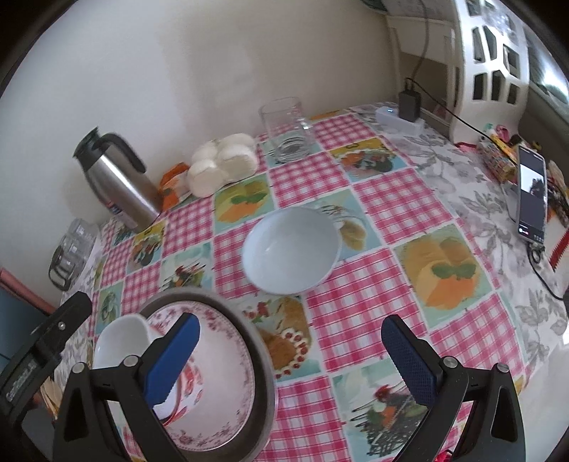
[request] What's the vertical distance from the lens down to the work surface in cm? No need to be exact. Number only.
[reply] 25
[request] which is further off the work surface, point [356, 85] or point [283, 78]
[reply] point [283, 78]
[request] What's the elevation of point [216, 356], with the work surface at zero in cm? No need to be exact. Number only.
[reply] 3
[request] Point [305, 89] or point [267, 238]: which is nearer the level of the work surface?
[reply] point [267, 238]
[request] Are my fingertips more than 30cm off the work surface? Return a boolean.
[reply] False.
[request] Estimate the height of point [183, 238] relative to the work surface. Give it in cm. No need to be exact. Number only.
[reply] 0
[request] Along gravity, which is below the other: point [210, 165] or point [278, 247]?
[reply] point [278, 247]
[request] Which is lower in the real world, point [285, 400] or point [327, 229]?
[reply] point [285, 400]
